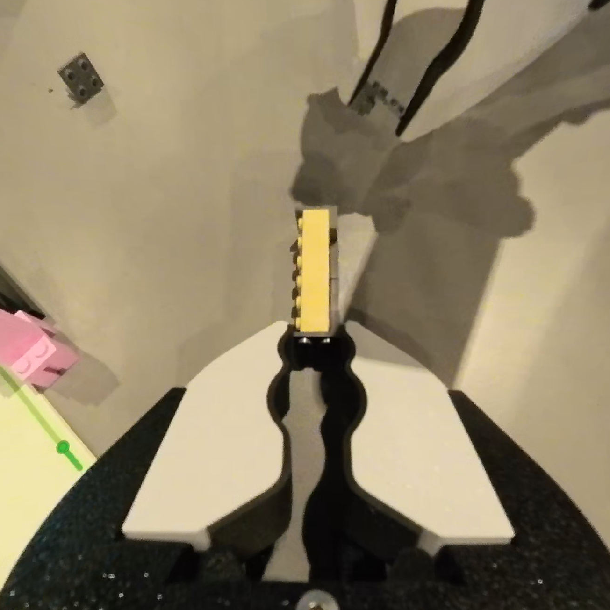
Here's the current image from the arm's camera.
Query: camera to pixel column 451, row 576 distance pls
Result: Approx. 5.5 cm
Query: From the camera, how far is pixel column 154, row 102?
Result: Approx. 20.3 cm
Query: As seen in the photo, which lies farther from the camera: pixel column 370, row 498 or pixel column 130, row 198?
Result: Pixel column 130, row 198
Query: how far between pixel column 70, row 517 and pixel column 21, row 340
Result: Approx. 9.9 cm
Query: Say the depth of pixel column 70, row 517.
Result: Approx. 6.2 cm
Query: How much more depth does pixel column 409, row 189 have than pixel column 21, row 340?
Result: Approx. 3.5 cm
